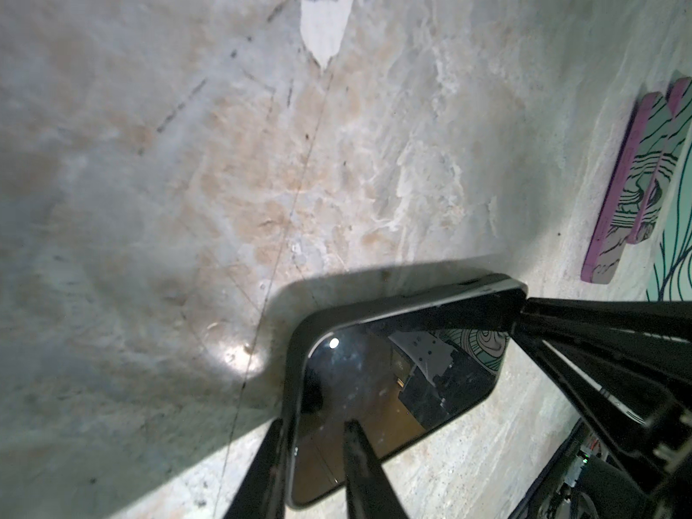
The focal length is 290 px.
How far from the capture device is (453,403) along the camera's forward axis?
0.511 feet

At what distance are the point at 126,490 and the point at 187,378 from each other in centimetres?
3.3

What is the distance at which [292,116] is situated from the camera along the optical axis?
3.22 inches

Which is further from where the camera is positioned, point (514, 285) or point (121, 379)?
point (514, 285)

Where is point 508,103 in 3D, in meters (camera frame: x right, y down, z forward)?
(0.076, -0.069, 0.149)

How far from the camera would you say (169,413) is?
0.076 m

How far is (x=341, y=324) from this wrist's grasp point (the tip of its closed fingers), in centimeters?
3.5

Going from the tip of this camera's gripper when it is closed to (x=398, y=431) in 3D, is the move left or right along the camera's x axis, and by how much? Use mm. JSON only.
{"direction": "right", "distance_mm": 34}

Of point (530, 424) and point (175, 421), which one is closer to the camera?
point (175, 421)

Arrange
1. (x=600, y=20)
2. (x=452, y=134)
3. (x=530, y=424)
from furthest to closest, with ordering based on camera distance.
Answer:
(x=530, y=424), (x=600, y=20), (x=452, y=134)

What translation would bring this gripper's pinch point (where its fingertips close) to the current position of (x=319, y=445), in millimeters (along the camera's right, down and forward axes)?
(2, 8, 9)

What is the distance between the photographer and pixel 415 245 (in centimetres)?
12.9

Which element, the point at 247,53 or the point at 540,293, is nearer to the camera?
the point at 247,53

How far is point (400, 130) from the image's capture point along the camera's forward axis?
4.30 inches

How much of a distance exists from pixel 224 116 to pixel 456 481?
0.835 feet

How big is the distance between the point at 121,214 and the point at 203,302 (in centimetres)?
2.8

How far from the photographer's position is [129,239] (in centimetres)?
6.2

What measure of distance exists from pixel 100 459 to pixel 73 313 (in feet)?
0.124

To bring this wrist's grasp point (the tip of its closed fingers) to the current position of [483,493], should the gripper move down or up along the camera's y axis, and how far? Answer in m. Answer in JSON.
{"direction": "down", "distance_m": 0.131}

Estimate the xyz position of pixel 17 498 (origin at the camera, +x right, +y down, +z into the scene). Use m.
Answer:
(-0.076, 0.052, 0.057)

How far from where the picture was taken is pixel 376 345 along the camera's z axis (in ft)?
0.348

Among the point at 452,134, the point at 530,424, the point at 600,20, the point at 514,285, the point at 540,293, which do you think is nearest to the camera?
the point at 452,134

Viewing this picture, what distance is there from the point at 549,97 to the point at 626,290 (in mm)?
362

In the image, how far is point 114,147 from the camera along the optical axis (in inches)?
2.27

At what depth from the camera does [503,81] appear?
14.3cm

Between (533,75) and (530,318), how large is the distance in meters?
0.114

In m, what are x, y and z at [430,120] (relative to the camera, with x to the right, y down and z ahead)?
(0.031, -0.050, 0.117)
